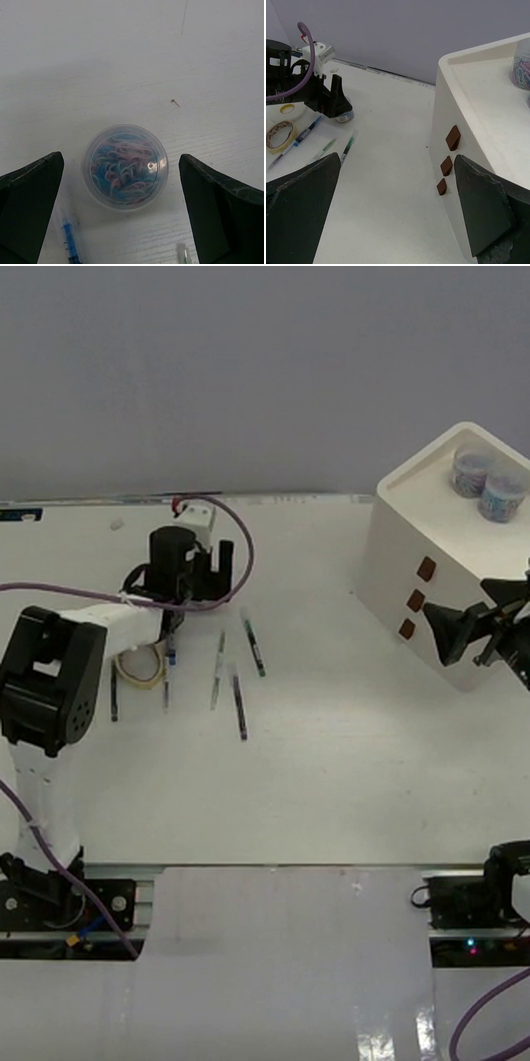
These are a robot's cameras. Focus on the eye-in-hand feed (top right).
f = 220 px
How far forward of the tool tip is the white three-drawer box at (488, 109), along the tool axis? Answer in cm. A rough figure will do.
13 centimeters

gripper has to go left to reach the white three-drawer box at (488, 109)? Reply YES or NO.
NO

